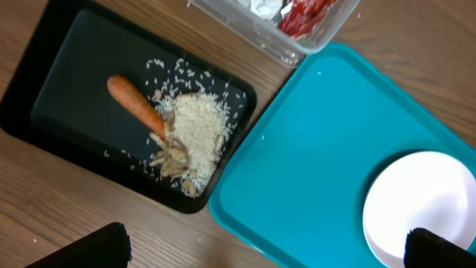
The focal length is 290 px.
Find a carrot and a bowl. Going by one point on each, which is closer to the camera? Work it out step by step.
Carrot: pixel (125, 93), depth ≈ 35.7 cm
Bowl: pixel (423, 194), depth ≈ 43.5 cm
Comparison: 35.7 < 43.5
Closer: carrot
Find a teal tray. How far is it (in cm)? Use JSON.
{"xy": [342, 122], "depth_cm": 41.5}
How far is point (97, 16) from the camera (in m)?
0.370
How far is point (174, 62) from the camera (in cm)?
38.5
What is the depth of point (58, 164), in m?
0.385
